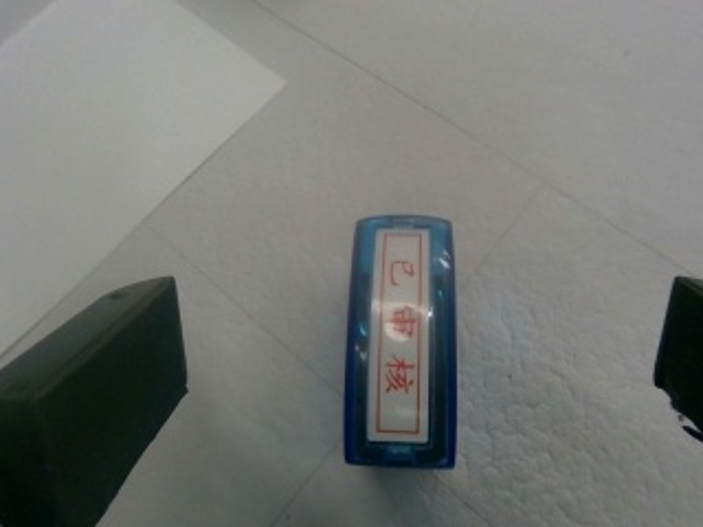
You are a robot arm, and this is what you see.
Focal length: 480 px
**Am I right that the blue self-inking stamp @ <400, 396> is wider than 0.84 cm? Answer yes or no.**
yes

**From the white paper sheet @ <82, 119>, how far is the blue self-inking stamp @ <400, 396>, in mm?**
about 166 mm

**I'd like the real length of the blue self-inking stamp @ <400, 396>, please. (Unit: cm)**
about 4.6 cm

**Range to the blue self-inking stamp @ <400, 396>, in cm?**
about 8.0 cm

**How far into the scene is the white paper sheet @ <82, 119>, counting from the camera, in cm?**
about 17.5 cm

